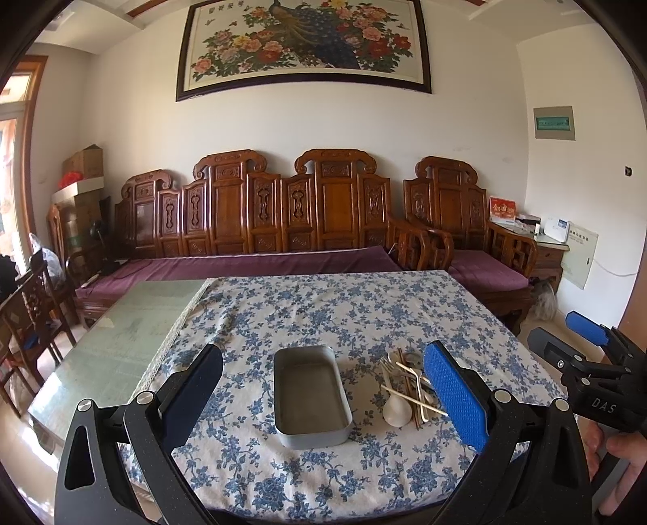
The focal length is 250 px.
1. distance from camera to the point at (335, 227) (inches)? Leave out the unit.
61.3
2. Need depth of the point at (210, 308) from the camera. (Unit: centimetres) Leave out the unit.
73.1
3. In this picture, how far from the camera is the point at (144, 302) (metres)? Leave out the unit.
0.748
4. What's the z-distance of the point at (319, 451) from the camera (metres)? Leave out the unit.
0.333
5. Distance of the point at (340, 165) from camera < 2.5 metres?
Yes.
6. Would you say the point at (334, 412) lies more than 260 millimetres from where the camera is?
Yes.
